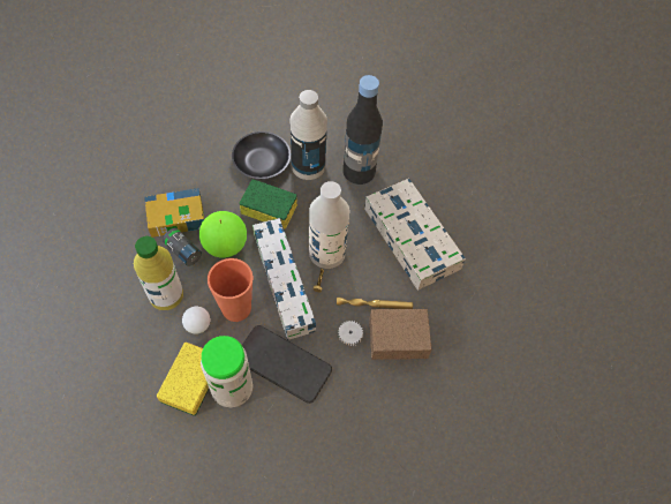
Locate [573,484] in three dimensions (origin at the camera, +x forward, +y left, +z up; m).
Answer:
(0.993, -0.346, -0.338)

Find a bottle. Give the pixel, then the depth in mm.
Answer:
(329, 227), 1034 mm

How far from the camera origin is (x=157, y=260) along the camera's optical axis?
990 millimetres

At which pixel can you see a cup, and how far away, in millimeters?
(232,284), 1085 millimeters

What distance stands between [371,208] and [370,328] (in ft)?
0.71

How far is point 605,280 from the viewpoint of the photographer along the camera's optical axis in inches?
45.62

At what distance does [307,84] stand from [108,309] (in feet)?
1.89

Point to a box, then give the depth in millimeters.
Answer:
(399, 333), 1056 millimeters

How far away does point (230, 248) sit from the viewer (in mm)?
1107

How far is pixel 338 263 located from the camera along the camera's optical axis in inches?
45.16

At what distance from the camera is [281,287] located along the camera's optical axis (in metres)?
1.09

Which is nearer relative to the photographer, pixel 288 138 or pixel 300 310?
pixel 300 310

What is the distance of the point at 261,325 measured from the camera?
3.570 ft

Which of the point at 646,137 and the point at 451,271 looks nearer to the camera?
the point at 451,271

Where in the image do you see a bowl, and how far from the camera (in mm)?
(261, 155), 1254 mm

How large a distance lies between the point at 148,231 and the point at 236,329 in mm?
241

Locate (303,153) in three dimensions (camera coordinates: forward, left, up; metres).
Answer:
(1.171, 0.054, 0.168)

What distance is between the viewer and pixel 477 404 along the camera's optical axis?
104.6 cm

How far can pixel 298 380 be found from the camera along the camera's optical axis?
104.6 centimetres

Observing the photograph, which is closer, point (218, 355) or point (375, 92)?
point (218, 355)

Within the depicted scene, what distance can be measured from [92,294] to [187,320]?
17.8cm
